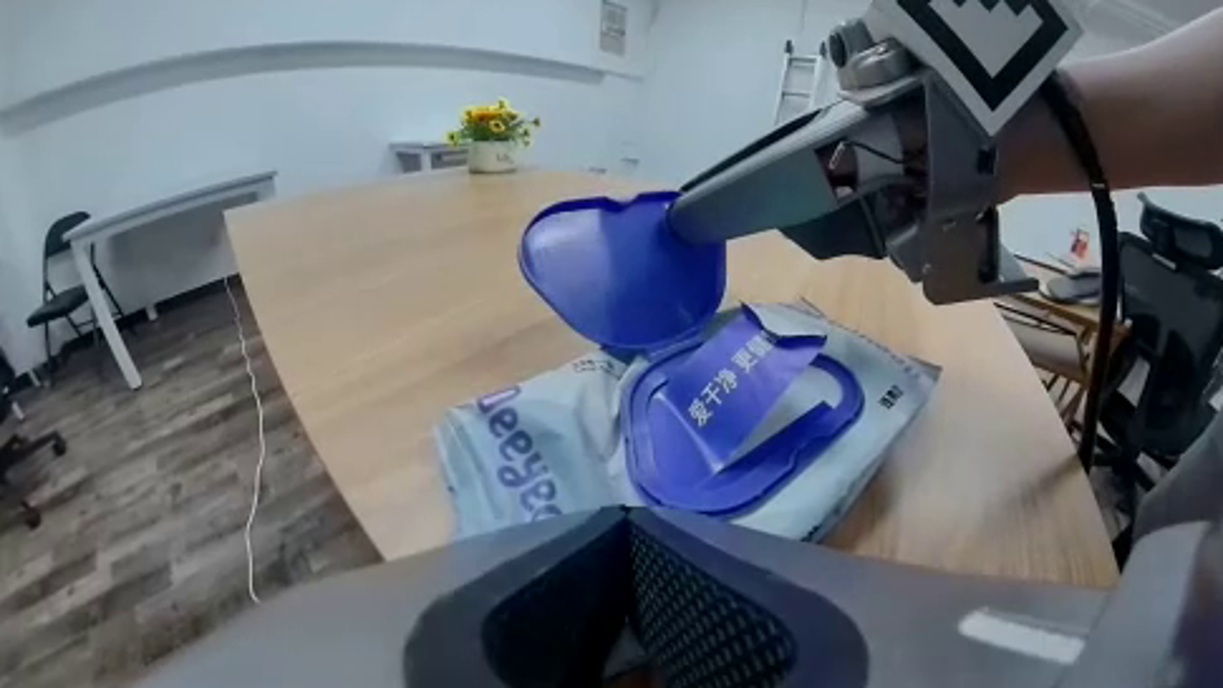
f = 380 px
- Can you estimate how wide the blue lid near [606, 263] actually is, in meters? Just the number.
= 0.095
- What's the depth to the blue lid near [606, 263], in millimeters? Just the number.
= 170
